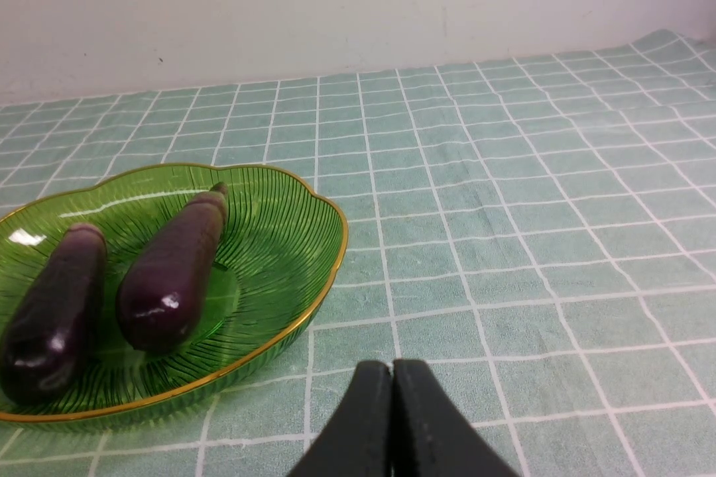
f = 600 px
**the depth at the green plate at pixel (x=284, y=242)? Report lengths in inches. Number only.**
16.6

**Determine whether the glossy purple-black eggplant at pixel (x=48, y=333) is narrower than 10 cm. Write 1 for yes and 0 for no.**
1

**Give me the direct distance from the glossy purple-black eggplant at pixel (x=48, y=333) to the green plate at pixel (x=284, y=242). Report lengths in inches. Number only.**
6.3

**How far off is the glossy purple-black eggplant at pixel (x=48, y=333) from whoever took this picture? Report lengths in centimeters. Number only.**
31.2

